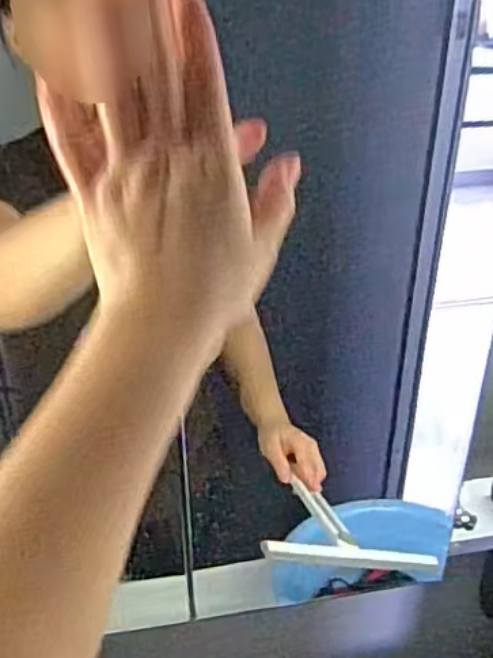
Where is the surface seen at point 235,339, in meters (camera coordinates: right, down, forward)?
(-0.017, 0.020, 1.174)

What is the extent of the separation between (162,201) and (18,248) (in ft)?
1.216

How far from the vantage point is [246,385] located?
115.5 centimetres

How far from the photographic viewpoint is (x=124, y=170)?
380mm

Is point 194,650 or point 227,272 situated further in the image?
point 194,650

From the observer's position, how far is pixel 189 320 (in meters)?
0.363

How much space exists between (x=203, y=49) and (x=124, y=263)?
0.107m

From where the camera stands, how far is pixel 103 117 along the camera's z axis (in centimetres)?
38.3

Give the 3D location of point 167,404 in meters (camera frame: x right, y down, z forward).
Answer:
(-0.037, 0.036, 0.357)

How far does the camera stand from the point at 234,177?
0.385 metres

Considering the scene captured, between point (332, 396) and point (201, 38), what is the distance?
30.35 inches

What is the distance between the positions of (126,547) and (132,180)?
173 millimetres

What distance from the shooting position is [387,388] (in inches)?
43.22

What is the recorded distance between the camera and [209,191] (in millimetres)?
379

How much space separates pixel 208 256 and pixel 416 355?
753 mm

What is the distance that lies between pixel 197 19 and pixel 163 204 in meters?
0.091

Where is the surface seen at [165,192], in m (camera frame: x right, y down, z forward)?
(-0.038, -0.061, 0.375)

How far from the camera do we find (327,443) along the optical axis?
1.129 meters

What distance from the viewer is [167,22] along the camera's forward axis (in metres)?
0.383
